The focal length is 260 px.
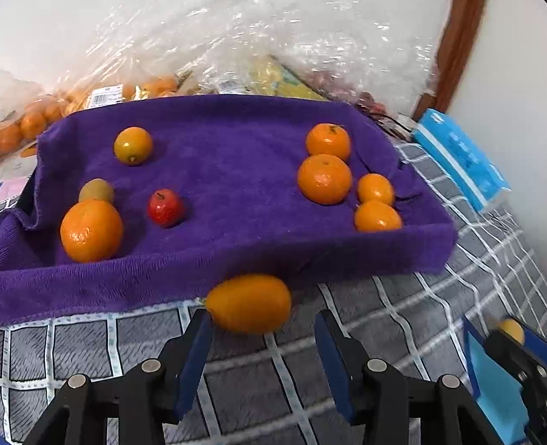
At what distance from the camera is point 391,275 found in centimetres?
17.3

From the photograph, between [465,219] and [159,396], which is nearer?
[159,396]

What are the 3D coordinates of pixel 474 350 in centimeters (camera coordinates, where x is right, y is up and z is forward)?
(15.6, -9.1, 13.6)

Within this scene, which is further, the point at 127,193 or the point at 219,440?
the point at 127,193

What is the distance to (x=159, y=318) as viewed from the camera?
0.122 m

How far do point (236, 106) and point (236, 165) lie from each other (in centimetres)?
8.6

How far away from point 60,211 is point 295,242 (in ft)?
0.552

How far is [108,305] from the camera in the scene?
113 mm

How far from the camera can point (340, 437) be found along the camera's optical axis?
0.309ft

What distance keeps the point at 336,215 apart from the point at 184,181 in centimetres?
12.1

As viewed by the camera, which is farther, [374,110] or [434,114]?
[374,110]

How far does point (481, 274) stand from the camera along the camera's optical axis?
0.592 feet

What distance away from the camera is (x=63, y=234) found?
0.371 ft

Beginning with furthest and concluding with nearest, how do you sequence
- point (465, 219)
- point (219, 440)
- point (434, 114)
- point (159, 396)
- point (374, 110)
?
point (374, 110)
point (434, 114)
point (465, 219)
point (219, 440)
point (159, 396)

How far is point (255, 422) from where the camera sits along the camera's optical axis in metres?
0.095

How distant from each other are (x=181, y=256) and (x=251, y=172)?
0.121m

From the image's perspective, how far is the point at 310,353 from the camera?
126 mm

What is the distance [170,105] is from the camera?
23.5cm

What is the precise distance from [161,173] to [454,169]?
0.347 meters

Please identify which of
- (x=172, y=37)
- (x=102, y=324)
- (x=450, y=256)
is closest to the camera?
(x=102, y=324)

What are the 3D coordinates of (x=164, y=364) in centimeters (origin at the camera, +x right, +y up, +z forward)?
(-3.5, -4.5, 7.0)

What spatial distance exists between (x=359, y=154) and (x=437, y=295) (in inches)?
6.48

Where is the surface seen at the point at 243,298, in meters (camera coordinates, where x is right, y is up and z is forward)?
(-0.014, -0.034, 0.115)
